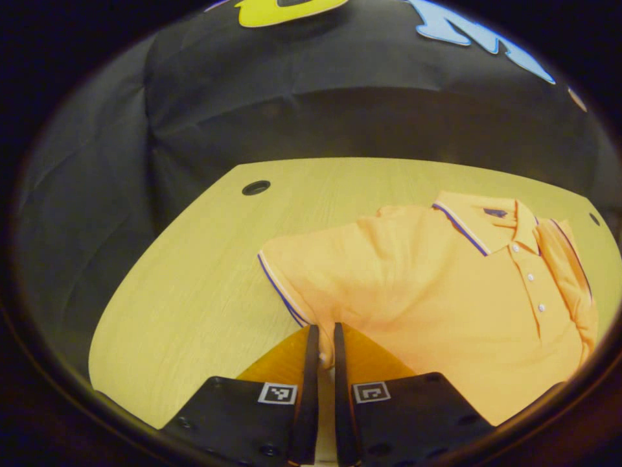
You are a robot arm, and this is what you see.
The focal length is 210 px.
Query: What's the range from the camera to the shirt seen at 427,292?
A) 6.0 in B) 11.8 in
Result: A
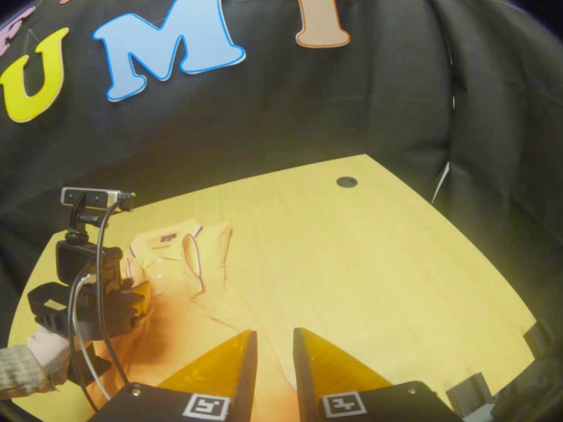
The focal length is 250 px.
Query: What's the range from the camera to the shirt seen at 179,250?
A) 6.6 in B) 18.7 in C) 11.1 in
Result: B
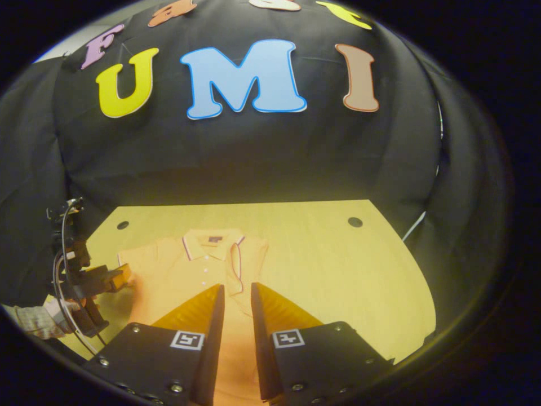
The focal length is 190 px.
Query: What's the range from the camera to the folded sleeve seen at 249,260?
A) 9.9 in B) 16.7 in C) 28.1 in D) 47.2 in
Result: B
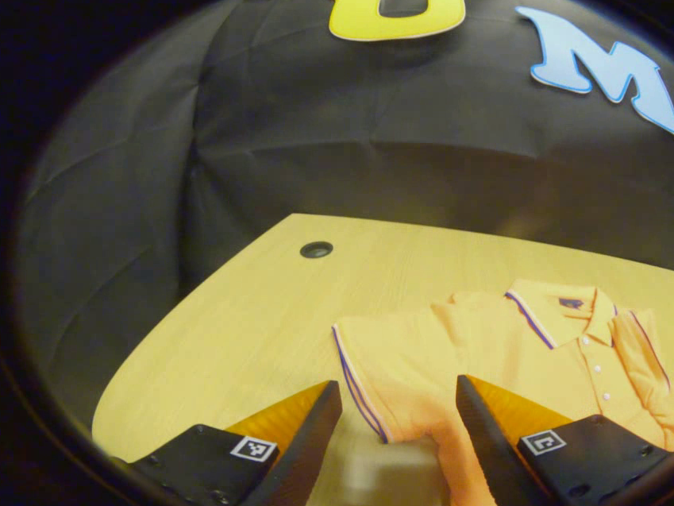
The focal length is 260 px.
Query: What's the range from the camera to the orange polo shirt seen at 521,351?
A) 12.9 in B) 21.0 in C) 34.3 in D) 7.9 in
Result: D
